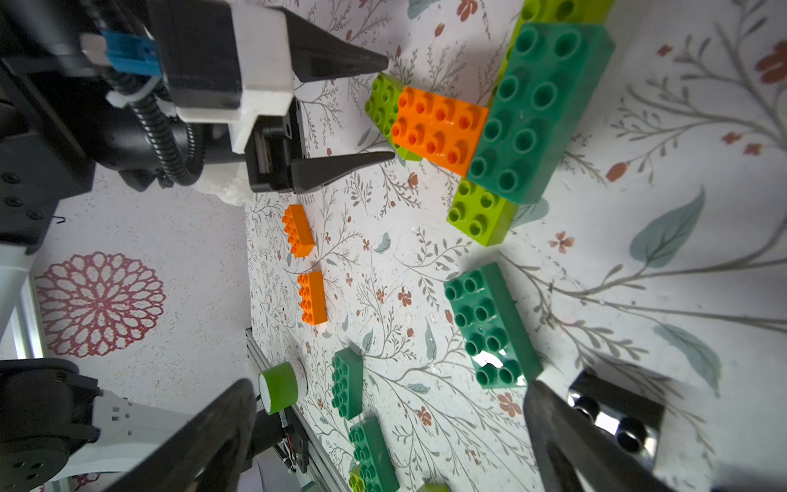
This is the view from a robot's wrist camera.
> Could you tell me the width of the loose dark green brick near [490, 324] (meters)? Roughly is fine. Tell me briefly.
0.03 meters, roughly.
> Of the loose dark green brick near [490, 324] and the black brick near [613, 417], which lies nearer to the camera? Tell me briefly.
Should be the black brick.
